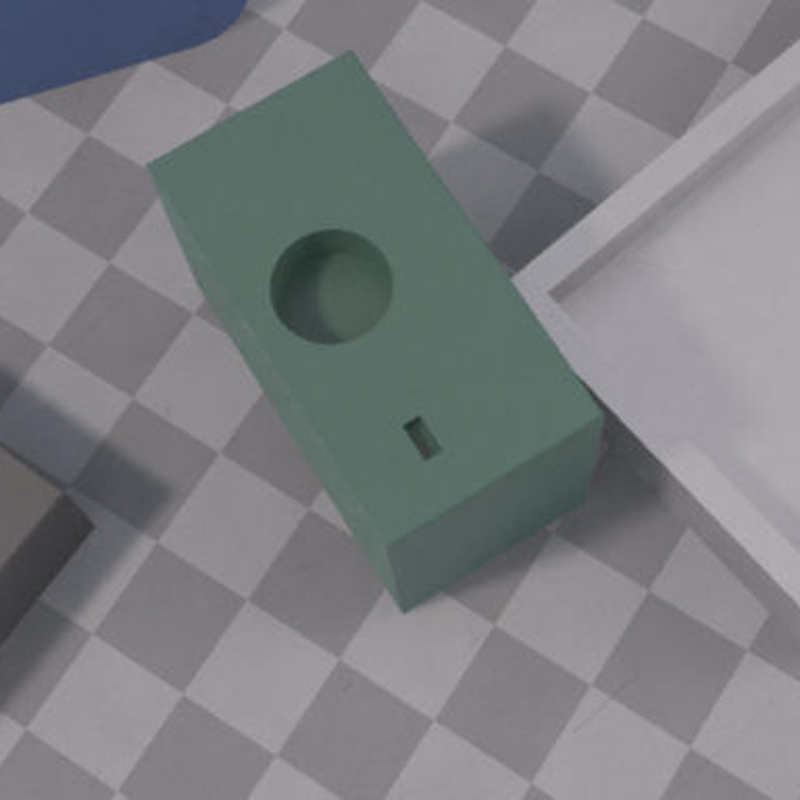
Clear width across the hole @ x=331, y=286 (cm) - 2.5cm
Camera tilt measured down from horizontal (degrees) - 72 degrees
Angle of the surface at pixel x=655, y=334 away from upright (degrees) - 90 degrees
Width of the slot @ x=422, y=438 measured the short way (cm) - 0.4cm
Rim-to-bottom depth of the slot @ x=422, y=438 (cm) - 0.4cm
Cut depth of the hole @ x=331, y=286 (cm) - 1.2cm
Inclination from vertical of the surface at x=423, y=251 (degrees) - 90 degrees
